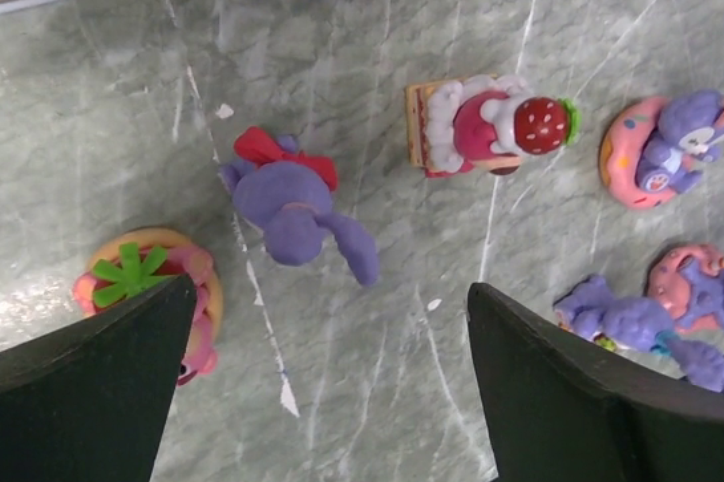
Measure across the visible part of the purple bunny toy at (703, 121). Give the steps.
Actual size ≈ 3.0 cm
Endpoints: (679, 98), (722, 140)
Size in pixels = √((722 - 679)² + (140 - 98)²) = 60 px
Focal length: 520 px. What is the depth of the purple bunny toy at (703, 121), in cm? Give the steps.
Distance from the camera = focal length · actual size / size in pixels = 520 · 3.0 / 60 = 26.0 cm
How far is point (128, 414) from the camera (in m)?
0.108
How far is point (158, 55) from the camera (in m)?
0.197
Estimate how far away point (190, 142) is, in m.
0.210
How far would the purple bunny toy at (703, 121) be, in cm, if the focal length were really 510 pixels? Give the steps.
Distance from the camera = focal length · actual size / size in pixels = 510 · 3.0 / 60 = 25.5 cm
